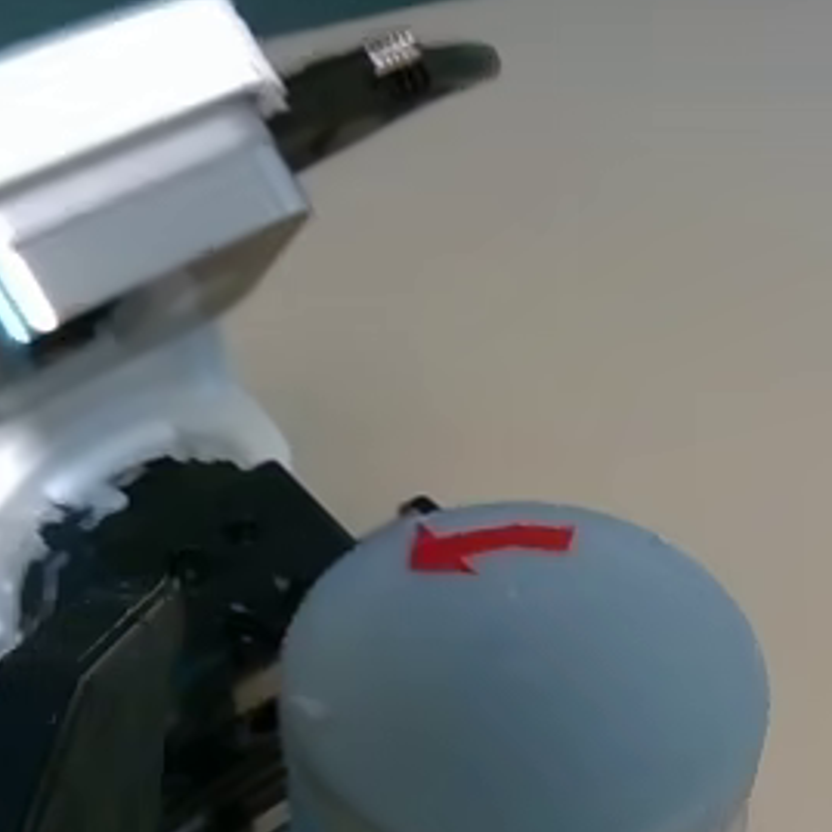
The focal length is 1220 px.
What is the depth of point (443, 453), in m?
0.46
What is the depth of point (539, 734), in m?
0.12
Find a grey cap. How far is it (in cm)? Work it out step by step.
Pixel: (527, 691)
Endpoints: (283, 714), (765, 714)
Span in pixels = 765 - 283 = 482 px
Actual span ≈ 5.0 cm
Distance = focal length · actual span / span in pixels = 1220 · 5.0 / 482 = 12.7 cm
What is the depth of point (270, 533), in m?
0.19
